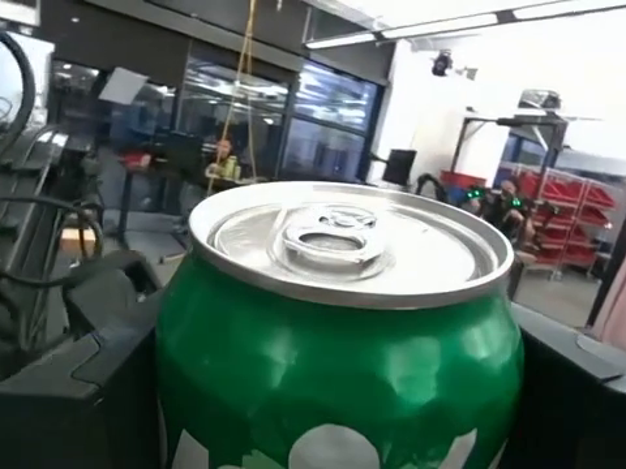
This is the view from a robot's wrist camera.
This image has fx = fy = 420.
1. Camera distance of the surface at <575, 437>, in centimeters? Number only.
6.3
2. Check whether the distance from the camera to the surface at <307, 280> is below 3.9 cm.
No.
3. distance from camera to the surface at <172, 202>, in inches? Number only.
171.4
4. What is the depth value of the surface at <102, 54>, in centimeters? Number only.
371.3
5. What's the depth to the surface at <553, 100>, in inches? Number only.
173.7
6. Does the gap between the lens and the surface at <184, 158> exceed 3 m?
Yes.
